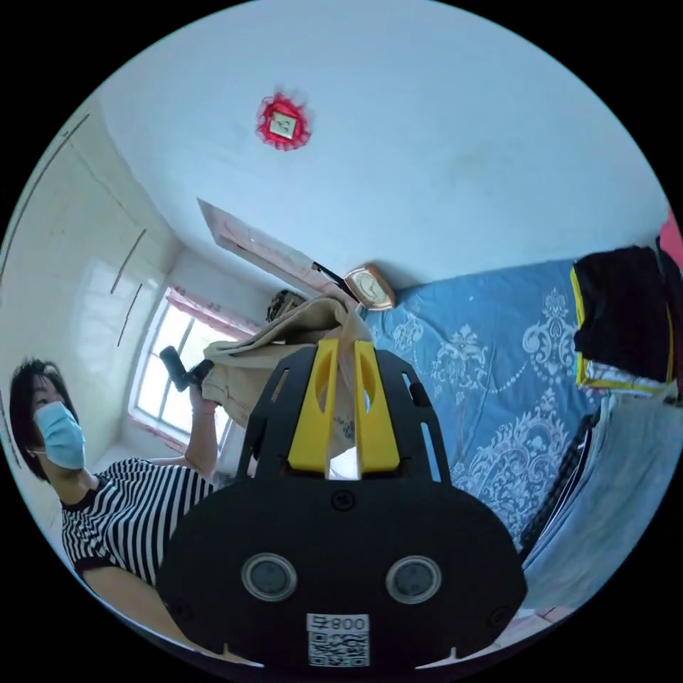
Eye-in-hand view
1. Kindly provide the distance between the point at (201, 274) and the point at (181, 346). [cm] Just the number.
142.4
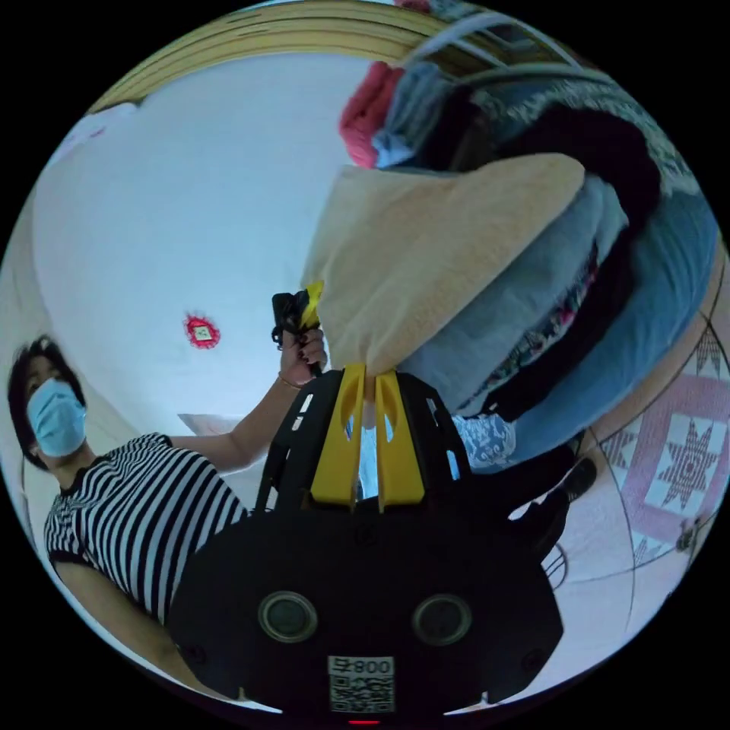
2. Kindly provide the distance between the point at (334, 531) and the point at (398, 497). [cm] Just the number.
2.3
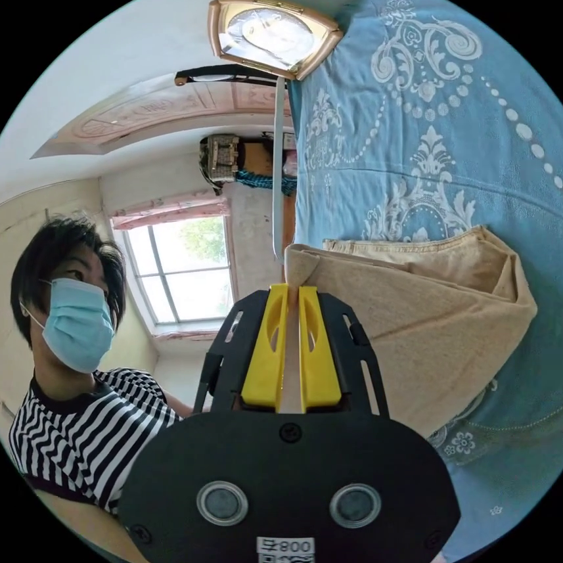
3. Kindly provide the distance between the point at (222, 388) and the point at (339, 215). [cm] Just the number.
51.3
